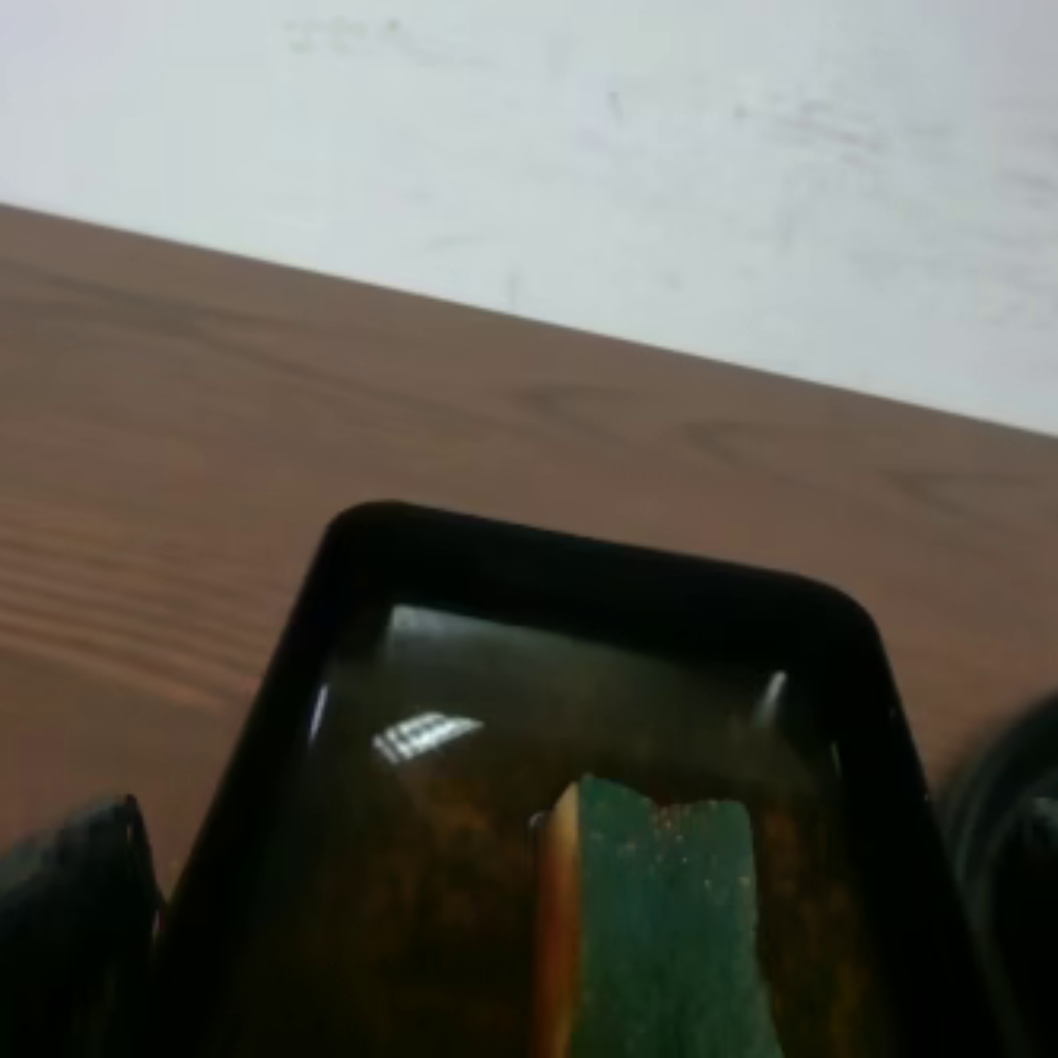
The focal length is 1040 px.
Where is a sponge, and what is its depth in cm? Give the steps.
Pixel: (649, 916)
Opposite edges: (538, 916), (754, 916)
Apparent span = 754 - 538 = 216 px
True span: about 5.4 cm
Distance from the camera = focal length * true span / apparent span = 1040 * 5.4 / 216 = 26.0 cm
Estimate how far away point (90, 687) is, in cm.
31.1
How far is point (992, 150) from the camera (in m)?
0.539
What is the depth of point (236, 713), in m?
0.315
